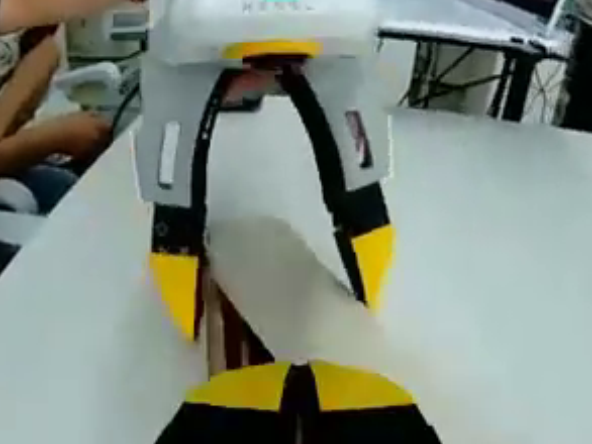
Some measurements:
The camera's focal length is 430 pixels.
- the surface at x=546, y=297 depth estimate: 24 centimetres
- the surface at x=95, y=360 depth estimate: 19 centimetres
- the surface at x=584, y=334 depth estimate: 22 centimetres
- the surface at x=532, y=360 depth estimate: 20 centimetres
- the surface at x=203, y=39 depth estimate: 10 centimetres
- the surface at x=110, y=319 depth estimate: 21 centimetres
